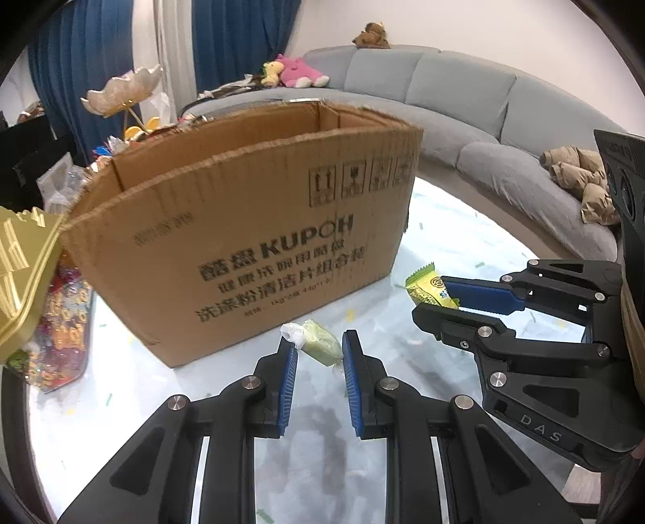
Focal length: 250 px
**distance camera the open brown cardboard box @ [250, 238]
Reply in plain English.**
Depth: 0.132 meters.

**What distance separates the spot at pixel [369, 441] from the camera? Reply in plain English.**
Estimated at 0.143 meters.

**Tell me the distance from the camera to the spot at pixel [319, 388]. Reply in plain English.**
Depth: 0.172 meters.

**What's the distance from my viewpoint to the spot at pixel [296, 192]? Reply in plain English.**
The camera is 0.127 meters from the spot at pixel [296, 192].

**the spot at pixel [240, 179] further from lens than the spot at pixel [361, 404]
Return a boolean.**
True

**What depth does the camera see the spot at pixel [487, 320] at? Reply in plain English.**
Maybe 0.097 meters.

**Find the real distance, not the image one, between the spot at pixel [361, 404] and the open brown cardboard box @ [250, 238]. Reply in plain English.**
My estimate is 0.101 meters.

**How far from the camera would you say the spot at pixel [353, 368] is? Reply in plain English.**
About 0.088 meters from the camera.

